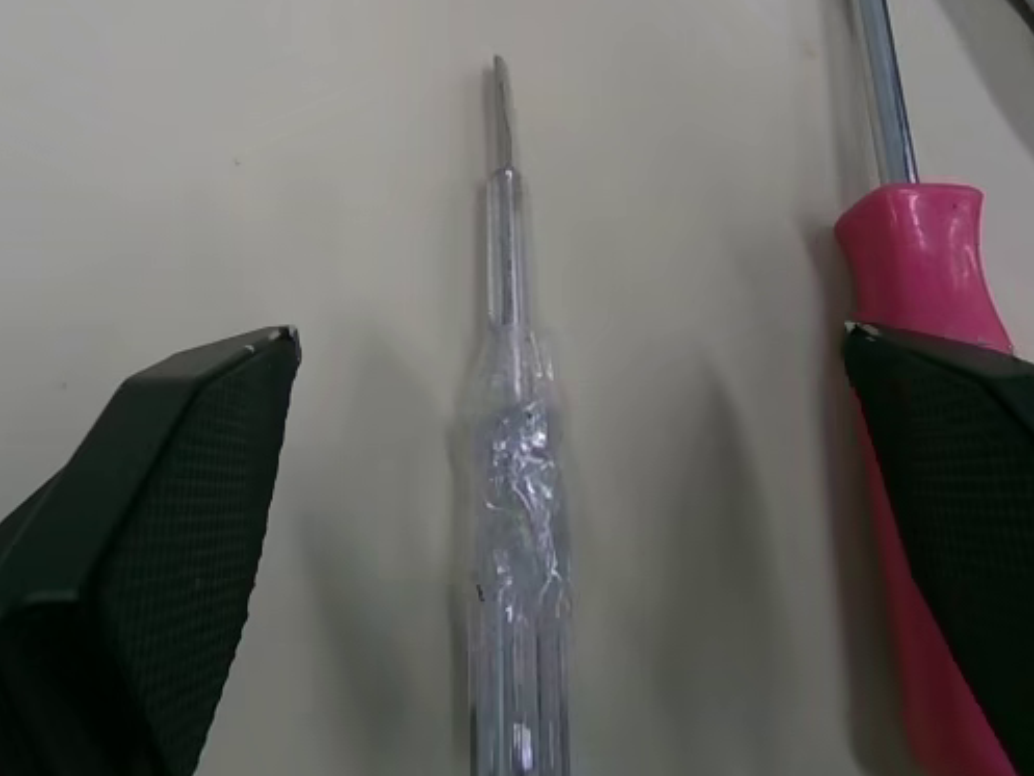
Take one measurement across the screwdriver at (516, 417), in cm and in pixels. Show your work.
Real size ≈ 1.4 cm
Edges: (469, 417), (558, 417)
Size in the image = 558 − 469 = 89 px
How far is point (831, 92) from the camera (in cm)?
14.5
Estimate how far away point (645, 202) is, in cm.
13.8
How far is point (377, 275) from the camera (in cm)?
13.4
